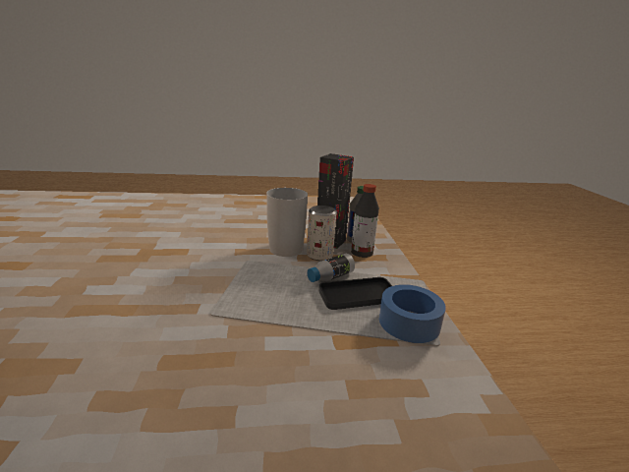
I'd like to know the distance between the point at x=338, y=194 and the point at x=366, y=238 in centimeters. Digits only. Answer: 13
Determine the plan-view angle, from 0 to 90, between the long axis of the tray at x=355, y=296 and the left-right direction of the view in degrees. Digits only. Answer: 15
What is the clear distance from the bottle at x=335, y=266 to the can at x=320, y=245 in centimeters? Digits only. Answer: 5
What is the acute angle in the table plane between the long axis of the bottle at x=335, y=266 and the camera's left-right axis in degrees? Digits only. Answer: 37
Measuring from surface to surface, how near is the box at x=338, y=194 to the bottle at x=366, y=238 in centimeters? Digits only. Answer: 3
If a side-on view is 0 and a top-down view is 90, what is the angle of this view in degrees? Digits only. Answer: 24
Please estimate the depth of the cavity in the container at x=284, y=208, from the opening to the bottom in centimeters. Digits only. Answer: 15
